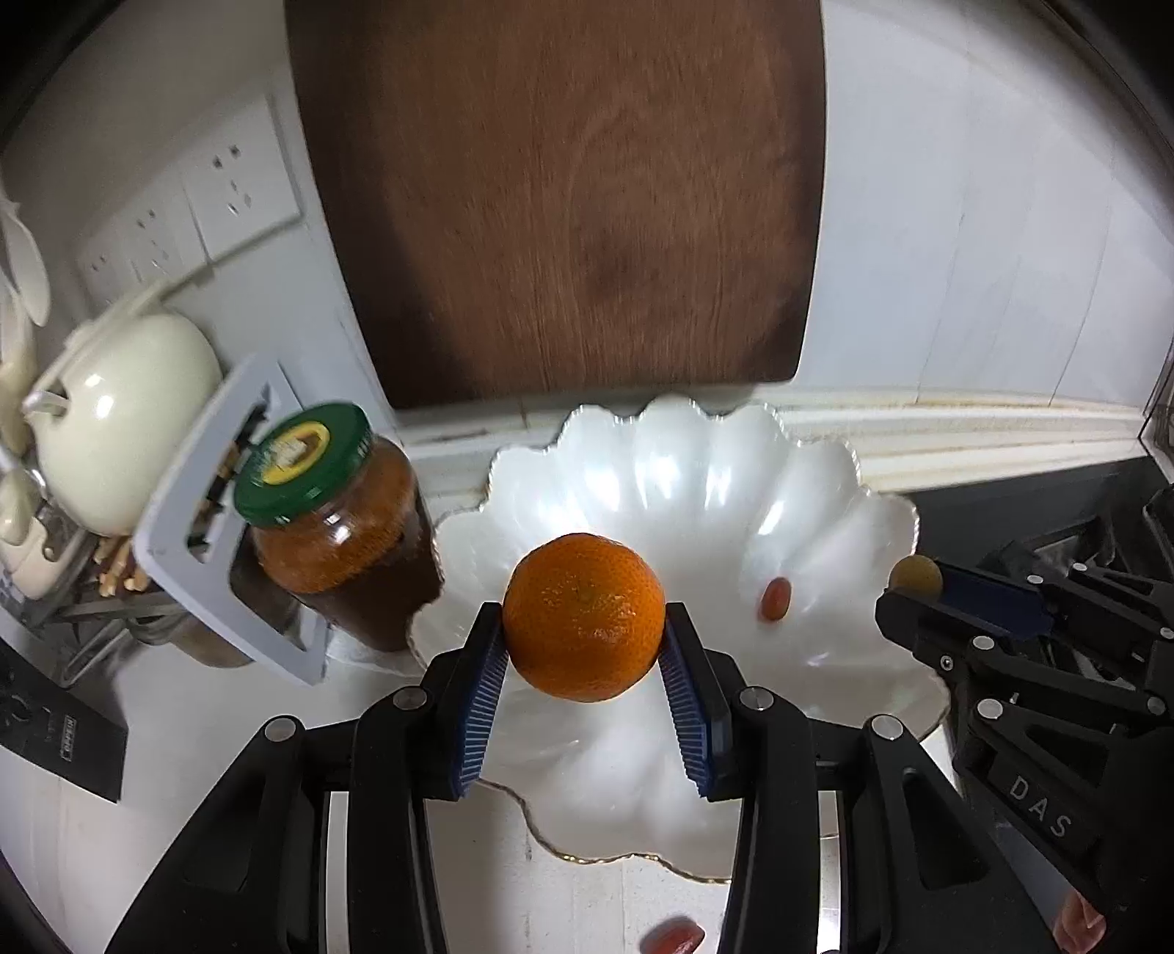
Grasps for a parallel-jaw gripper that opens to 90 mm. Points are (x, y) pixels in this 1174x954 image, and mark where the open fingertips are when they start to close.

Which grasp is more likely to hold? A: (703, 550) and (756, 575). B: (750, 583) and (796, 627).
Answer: B

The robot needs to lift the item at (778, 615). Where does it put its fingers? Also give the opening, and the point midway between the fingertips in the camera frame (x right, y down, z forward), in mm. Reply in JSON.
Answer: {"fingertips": [[747, 591], [801, 618]], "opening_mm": 39, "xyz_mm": [119, 66, 254]}

